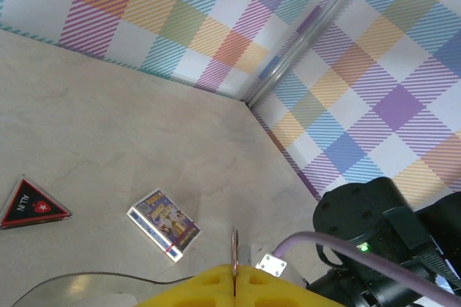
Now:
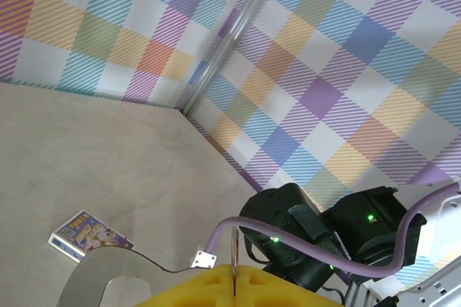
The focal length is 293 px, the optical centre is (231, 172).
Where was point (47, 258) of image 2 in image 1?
[125, 228]
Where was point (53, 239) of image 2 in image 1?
[132, 212]
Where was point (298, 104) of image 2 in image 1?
[372, 111]
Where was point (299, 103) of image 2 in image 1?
[373, 111]
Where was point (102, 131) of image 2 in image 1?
[176, 115]
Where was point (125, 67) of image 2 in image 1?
[203, 55]
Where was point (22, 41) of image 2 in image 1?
[119, 22]
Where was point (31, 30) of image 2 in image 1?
[128, 13]
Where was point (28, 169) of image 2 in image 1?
[113, 142]
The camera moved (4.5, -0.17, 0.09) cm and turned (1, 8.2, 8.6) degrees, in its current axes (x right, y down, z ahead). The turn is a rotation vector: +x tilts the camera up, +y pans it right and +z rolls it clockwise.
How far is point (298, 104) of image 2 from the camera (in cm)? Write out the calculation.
Match in image 1: (372, 111)
Lens distortion: small
Without the rotation = (372, 111) rotated by (-1, -8.2, -8.6) degrees = (314, 103)
Disparity in x = 314 − 298 = 16 px
Pixels from centre = 314 − 231 = 83 px
Depth = (focal length × move right − pixels from centre × move ahead) / disparity = (293 × 4.5 − 83 × 0.09) / 16 = (1318.5 − 7.47) / 16 = 1311.03 / 16 = 81.9 cm
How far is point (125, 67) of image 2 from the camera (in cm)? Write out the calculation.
Match in image 1: (203, 55)
Lens distortion: small
Without the rotation = (203, 55) rotated by (-1, -8.2, -8.6) degrees = (143, 66)
Disparity in x = 143 − 125 = 18 px
Pixels from centre = 143 − 231 = -88 px
Depth = (focal length × move right − pixels from centre × move ahead) / disparity = (293 × 4.5 − (-88) × 0.09) / 18 = (1318.5 − (-7.92)) / 18 = 1326.42 / 18 = 73.7 cm
